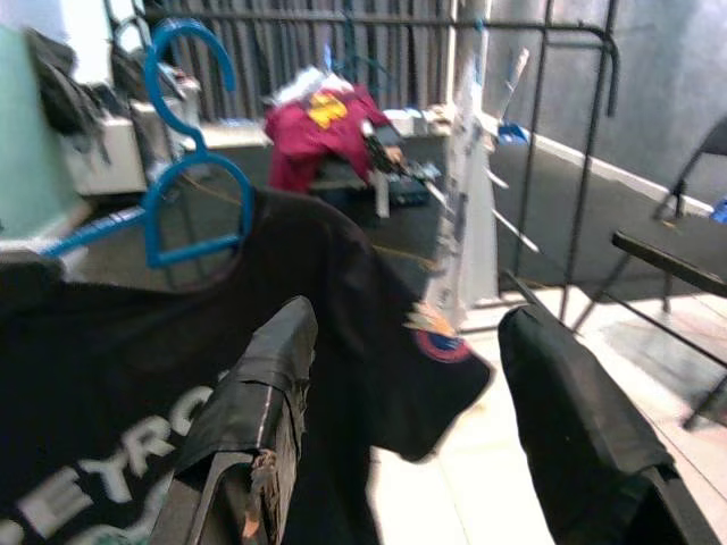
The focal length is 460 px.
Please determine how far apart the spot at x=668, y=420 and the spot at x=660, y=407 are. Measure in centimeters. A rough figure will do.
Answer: Around 4 cm.
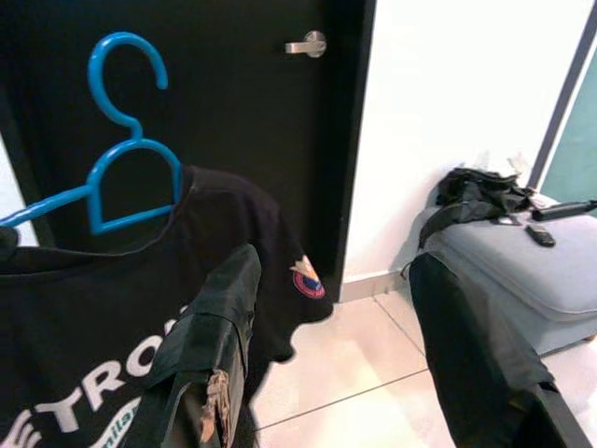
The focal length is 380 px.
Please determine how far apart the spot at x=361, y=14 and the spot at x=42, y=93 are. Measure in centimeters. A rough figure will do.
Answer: Around 70 cm.
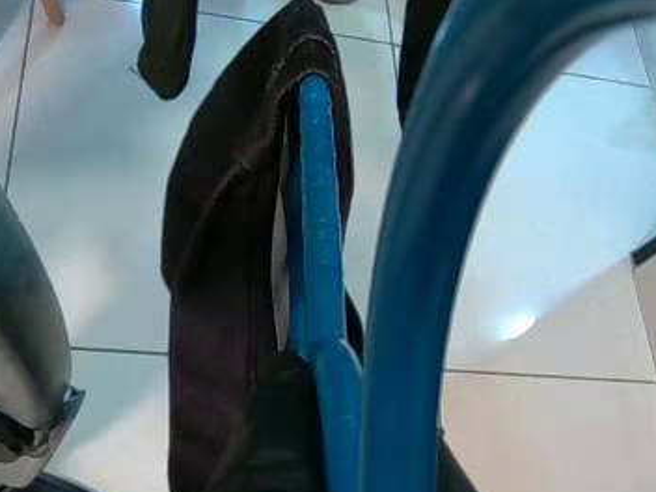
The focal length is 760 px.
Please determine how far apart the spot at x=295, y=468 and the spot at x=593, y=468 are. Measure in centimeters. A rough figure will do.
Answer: Around 89 cm.
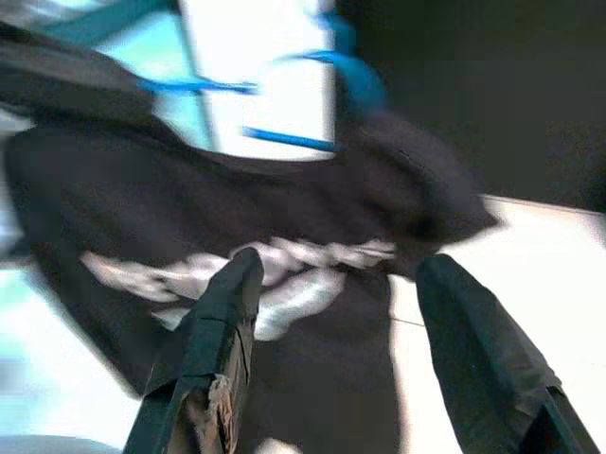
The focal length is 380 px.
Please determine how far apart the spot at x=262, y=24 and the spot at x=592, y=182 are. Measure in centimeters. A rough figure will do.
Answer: Around 87 cm.
